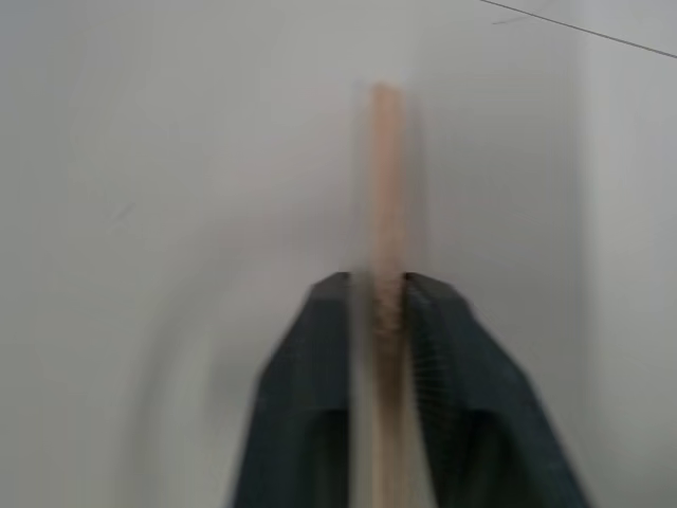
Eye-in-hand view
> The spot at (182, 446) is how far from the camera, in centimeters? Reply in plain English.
The depth of the spot at (182, 446) is 9.6 centimeters.
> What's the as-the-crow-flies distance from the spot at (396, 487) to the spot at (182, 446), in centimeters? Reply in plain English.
The spot at (396, 487) and the spot at (182, 446) are 4.9 centimeters apart.
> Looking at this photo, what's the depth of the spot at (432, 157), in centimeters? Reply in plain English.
The camera depth at the spot at (432, 157) is 11.0 centimeters.
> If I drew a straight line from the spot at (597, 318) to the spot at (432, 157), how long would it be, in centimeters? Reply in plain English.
Measured point to point, the spot at (597, 318) and the spot at (432, 157) are 5.8 centimeters apart.
